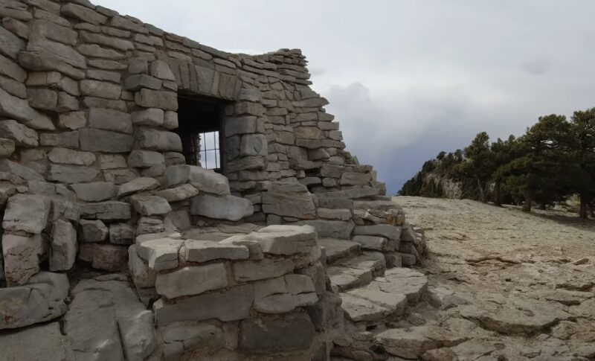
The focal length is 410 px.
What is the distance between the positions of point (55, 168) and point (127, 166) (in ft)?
2.73

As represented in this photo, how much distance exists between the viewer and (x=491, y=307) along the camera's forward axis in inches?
167

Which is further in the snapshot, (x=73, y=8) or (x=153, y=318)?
(x=73, y=8)

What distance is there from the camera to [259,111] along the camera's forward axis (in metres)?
6.77

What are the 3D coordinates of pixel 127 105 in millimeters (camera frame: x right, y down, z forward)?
(-2161, -955, 5168)

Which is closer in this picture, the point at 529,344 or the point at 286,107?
the point at 529,344

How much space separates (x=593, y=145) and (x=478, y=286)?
15.3 m

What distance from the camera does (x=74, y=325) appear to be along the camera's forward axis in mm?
2855

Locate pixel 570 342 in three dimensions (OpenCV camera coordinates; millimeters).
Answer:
(2427, 1437, 3619)

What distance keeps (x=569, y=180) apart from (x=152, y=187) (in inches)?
666

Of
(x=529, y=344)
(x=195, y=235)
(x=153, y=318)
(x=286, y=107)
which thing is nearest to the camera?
(x=153, y=318)

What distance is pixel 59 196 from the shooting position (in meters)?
4.20

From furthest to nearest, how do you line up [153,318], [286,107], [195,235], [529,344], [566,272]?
[286,107] → [566,272] → [195,235] → [529,344] → [153,318]

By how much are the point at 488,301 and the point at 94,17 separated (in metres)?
5.65

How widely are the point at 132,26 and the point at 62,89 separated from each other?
1.33m

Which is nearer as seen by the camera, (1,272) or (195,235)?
(1,272)

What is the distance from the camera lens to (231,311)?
3.00 meters

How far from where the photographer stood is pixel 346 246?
5.39 meters

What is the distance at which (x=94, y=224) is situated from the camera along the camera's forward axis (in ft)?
12.9

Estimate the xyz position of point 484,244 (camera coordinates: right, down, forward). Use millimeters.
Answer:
(3492, 1194, 7586)

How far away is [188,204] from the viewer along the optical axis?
16.2ft

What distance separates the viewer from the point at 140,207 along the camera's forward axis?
4.25 m

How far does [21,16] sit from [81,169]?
1.73m
